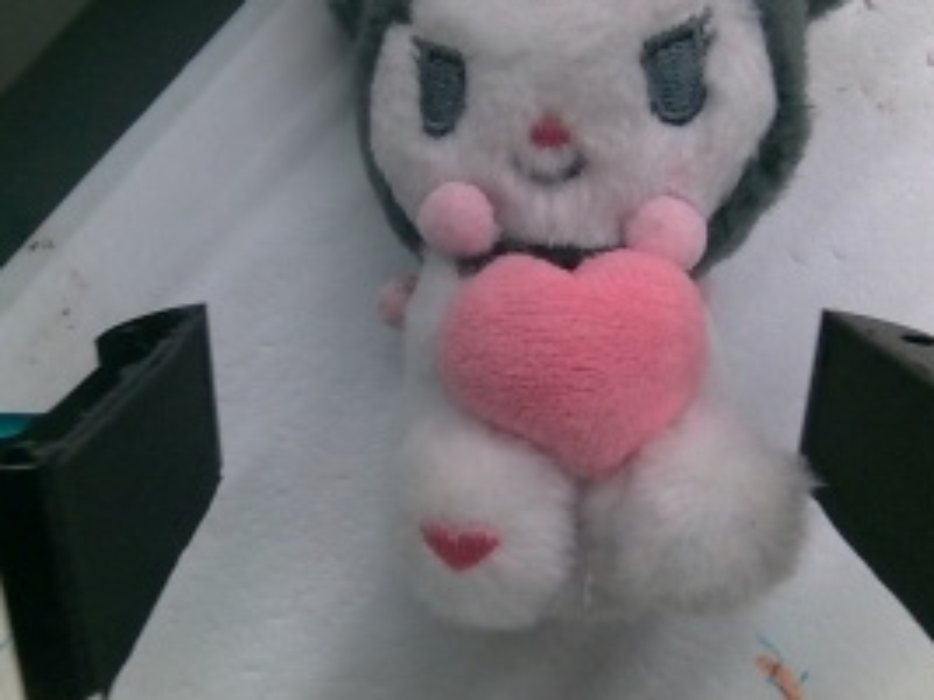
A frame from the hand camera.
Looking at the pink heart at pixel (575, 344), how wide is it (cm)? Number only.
2.6
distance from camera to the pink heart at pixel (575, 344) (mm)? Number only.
80
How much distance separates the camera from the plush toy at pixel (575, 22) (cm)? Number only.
8.7
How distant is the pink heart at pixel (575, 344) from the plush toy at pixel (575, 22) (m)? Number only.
0.037
